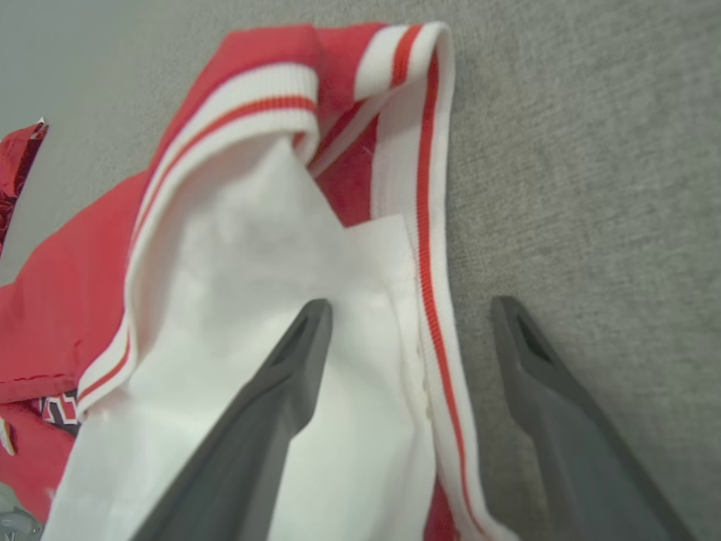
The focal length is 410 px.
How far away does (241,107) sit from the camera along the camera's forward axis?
78 millimetres

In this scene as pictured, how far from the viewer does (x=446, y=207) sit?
9.8 cm

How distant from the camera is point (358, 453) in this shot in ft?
0.321

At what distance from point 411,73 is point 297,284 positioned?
0.056 meters

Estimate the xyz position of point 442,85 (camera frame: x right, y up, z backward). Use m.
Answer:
(0.020, 0.046, -0.100)

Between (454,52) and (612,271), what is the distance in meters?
0.066

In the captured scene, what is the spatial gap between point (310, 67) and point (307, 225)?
0.103ft

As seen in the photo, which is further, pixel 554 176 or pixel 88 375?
pixel 88 375

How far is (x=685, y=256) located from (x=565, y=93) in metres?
0.041

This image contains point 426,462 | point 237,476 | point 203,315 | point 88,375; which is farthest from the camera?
point 88,375

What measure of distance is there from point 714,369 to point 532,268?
0.117 ft

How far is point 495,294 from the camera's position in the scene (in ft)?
0.289

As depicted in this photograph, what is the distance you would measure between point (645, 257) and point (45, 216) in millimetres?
387

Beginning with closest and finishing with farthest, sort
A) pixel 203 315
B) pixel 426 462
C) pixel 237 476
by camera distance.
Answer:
pixel 237 476, pixel 426 462, pixel 203 315

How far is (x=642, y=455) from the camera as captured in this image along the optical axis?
0.069 meters

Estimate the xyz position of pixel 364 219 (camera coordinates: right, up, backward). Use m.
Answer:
(0.001, 0.014, -0.111)

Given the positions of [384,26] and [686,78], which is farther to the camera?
[384,26]

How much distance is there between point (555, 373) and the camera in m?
0.072

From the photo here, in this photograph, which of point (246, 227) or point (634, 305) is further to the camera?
point (246, 227)

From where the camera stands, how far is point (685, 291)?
67mm

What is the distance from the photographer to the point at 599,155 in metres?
0.077

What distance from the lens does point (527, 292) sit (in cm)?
8.4

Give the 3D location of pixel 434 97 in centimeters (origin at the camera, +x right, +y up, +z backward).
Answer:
(1.8, 4.3, -10.1)
